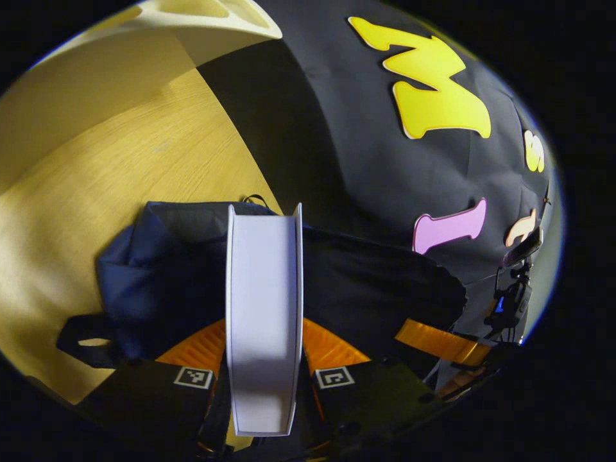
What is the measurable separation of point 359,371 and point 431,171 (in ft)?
1.271

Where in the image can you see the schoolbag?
(158,269)

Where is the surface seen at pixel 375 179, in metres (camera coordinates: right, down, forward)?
(0.123, -0.103, 0.340)

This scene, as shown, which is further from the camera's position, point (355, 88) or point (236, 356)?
point (355, 88)

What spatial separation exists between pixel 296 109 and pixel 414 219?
32.4cm

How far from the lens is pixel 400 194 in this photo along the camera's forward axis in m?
0.350

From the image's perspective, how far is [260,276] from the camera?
10.6 centimetres

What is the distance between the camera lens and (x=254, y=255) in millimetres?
110

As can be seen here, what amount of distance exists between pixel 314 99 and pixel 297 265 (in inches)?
12.23

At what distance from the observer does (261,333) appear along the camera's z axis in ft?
0.315

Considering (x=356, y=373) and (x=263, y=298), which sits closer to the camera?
(x=356, y=373)

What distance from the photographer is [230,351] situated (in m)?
0.086

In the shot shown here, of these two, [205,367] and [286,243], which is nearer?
[205,367]

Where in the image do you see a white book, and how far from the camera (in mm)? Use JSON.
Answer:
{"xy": [263, 308], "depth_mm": 101}

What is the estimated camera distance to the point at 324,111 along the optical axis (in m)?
0.282

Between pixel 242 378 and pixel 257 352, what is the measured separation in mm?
23

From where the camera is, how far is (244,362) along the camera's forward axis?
88 millimetres

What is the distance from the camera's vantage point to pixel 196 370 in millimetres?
61

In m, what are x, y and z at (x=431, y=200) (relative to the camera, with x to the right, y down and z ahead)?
(0.256, -0.069, 0.356)
